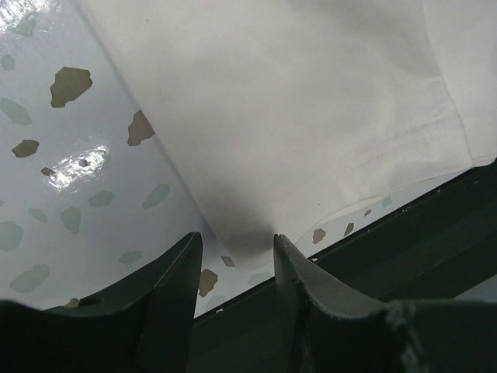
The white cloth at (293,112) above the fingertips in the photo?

Yes.

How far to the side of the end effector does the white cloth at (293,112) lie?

My estimate is 28 millimeters right.

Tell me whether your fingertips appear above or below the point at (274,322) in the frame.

In the frame, the fingertips are above the point at (274,322).

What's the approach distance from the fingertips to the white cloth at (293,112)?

43 millimeters.

